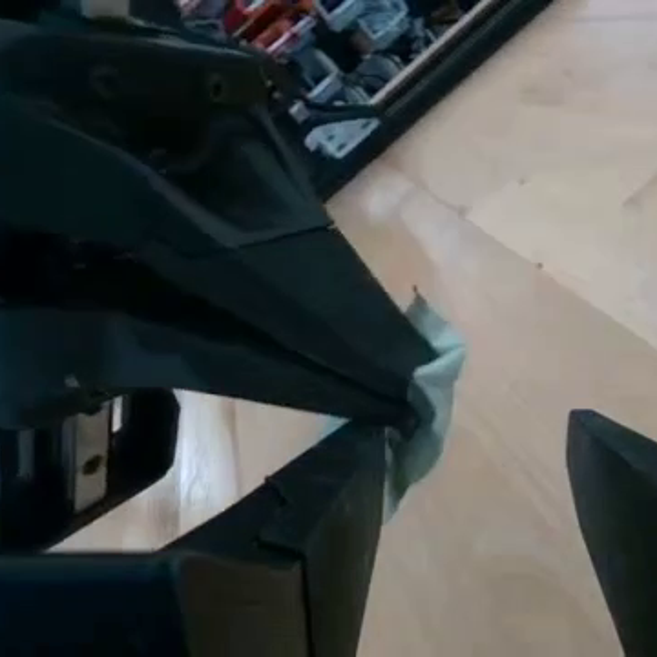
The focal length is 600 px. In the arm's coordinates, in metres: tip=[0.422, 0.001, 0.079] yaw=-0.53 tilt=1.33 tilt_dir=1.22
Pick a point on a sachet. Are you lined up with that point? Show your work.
Sachet: at (437, 395)
Going straight down, the gripper lands at: (473, 434)
Gap right in the image ≈ 0.001 m
Gap up in the image ≈ -0.001 m
Image right, in the arm's axes = (cos(yaw), sin(yaw)) = (cos(-0.53), sin(-0.53)) = (0.863, -0.506)
Image up, in the arm's axes = (-sin(yaw), cos(yaw)) = (0.506, 0.863)
Move = gap right · image right + gap up · image up = 0.001 · (0.863, -0.506) + (-0.001) · (0.506, 0.863) = (0.000, -0.001) m
Goal = tip + move = (0.422, 0.001) + (0.000, -0.001) = (0.422, 0.000) m
Distance to move = √(0.000² + (-0.001)²) = 0.001 m
Lined up (within 0.02 m)? 0.001 < 0.02, so yes
